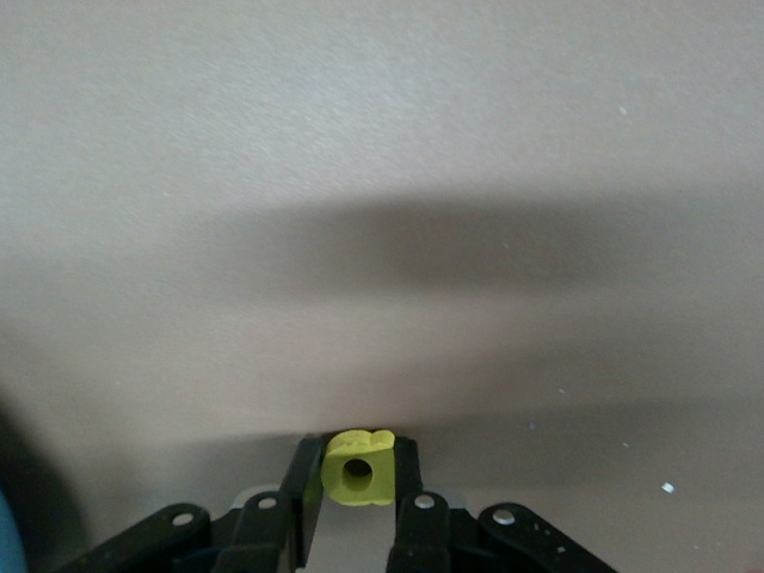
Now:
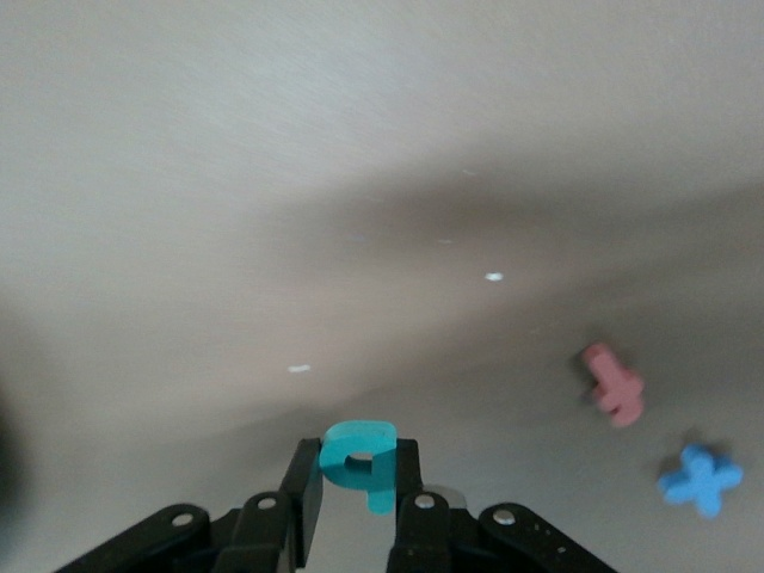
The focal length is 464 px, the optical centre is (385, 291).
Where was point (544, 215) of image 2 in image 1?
[740, 437]
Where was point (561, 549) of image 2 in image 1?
on the gripper
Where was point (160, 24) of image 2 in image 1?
[375, 173]
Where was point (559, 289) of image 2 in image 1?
[735, 511]
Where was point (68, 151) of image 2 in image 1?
[231, 281]
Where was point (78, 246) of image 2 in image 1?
[213, 379]
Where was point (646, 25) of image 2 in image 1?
out of view
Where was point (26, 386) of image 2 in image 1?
[110, 511]
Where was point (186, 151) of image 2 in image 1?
[367, 306]
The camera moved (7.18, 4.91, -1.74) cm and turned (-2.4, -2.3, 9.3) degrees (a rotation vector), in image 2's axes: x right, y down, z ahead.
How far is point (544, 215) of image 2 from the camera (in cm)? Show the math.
In image 1: (740, 437)
Lens distortion: small
With the camera's turn undone = (740, 437) rotated by (2.4, 2.3, -9.3) degrees = (785, 359)
Shift in x = 785 − 544 = 241 px
Pixels from centre = 785 − 385 = 400 px
Depth = (focal length × move right − pixels from centre × move ahead) ÷ shift = (464 × 7.18 − 400 × (-1.74)) ÷ 241 = (3331.52 − (-696)) ÷ 241 = 4027.52 ÷ 241 = 16.7 cm
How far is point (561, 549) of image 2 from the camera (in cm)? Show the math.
In image 1: it moves with the camera, so can't triangulate
Depth by eye ≈ 9.7 cm
